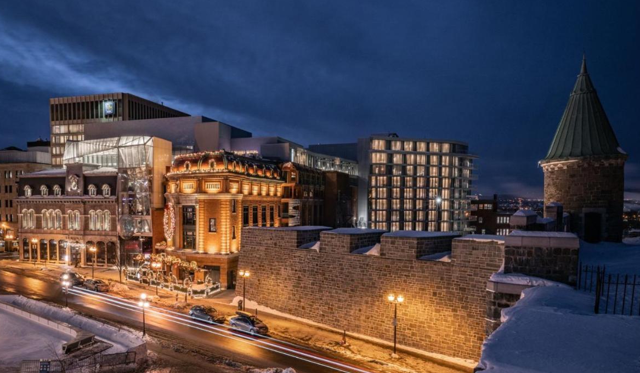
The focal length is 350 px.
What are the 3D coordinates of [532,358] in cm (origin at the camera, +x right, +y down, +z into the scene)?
(430, 349, 730)

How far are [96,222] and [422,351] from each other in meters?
46.6

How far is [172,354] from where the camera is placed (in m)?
20.2

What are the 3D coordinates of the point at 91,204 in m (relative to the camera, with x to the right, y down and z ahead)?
(-32.21, 2.52, 48.82)

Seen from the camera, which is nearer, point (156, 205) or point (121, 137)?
point (156, 205)

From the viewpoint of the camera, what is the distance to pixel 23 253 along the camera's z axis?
169 ft

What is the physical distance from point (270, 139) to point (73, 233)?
32398mm

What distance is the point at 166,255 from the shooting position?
40.5 metres

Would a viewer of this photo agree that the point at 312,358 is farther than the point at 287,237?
No

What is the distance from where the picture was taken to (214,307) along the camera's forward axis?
1201 inches

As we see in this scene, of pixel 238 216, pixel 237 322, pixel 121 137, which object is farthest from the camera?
pixel 121 137

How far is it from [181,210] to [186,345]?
21.8m

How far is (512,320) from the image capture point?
31.3 feet

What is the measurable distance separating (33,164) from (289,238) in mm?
74363

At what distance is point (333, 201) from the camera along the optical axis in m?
62.2

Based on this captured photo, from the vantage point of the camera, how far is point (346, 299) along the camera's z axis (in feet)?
81.8

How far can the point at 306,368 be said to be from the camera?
19.2 metres

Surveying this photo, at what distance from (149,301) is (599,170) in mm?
36233

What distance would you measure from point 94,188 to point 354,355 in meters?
44.8

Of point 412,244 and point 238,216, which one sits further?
point 238,216

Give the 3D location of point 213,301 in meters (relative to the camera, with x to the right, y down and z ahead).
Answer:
(-9.81, 10.60, 32.14)

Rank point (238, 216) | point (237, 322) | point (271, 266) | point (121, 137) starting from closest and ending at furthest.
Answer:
point (237, 322), point (271, 266), point (238, 216), point (121, 137)

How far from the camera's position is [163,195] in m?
46.1
